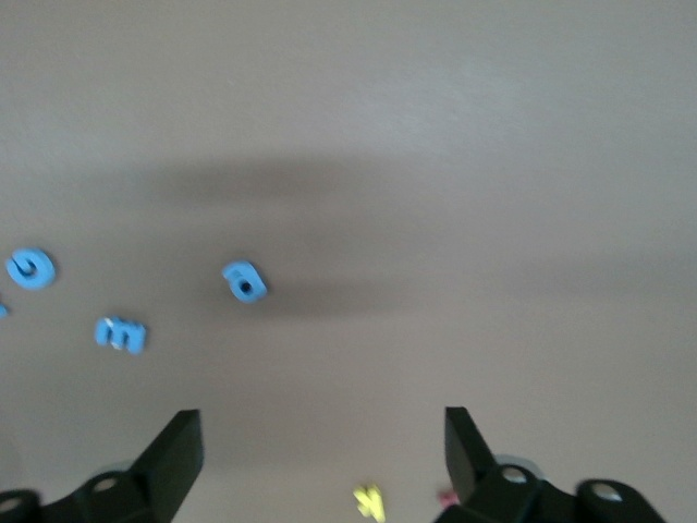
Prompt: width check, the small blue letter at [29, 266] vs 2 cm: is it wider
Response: yes

